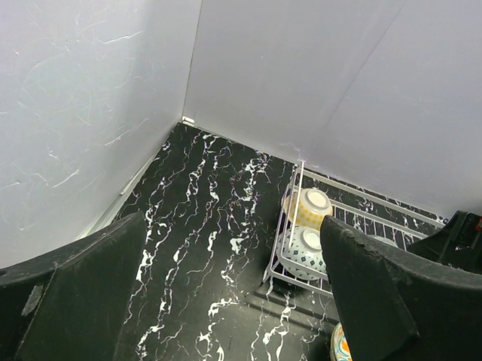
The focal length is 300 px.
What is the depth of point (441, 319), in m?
0.06
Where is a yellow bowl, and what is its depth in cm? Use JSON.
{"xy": [315, 206], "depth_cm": 64.2}
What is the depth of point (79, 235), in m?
0.58
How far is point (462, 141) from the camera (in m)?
0.76
